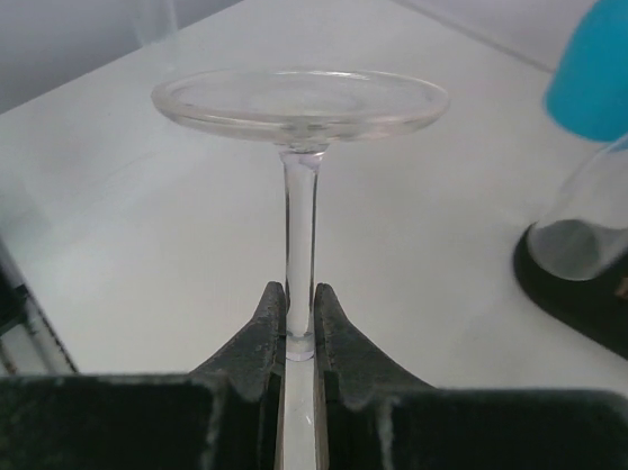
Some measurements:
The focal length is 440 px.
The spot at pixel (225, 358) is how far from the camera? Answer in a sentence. The estimated depth of the spot at pixel (225, 358) from the camera is 0.085 metres.
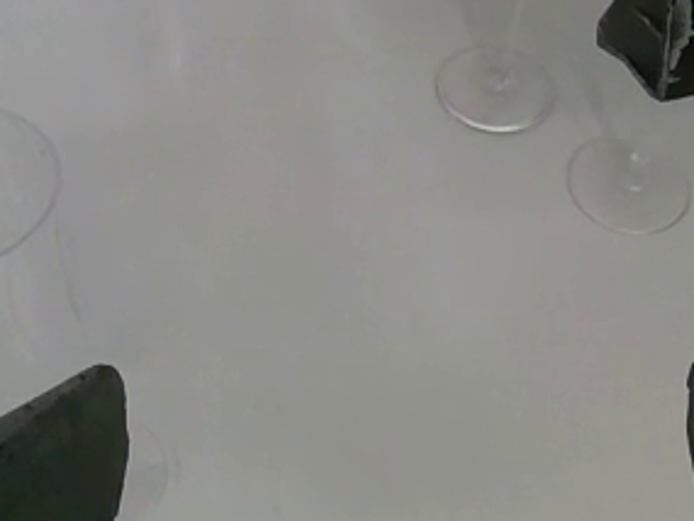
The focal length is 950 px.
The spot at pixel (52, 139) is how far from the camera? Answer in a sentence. The estimated depth of the spot at pixel (52, 139) from the camera is 0.526 metres.
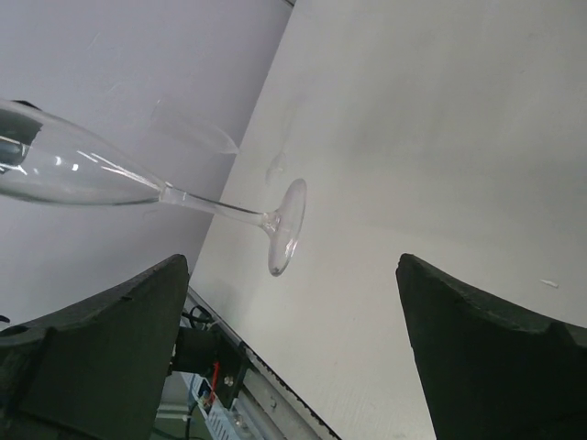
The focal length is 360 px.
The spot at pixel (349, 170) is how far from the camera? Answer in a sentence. The estimated depth of the spot at pixel (349, 170) from the camera is 0.436 metres.
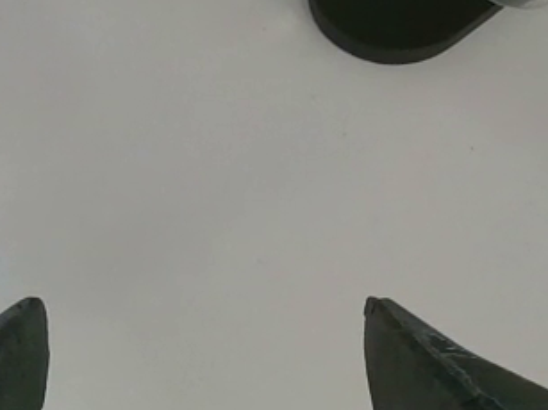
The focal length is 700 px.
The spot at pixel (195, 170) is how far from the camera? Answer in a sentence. The estimated depth of the spot at pixel (195, 170) from the camera is 0.459 metres.
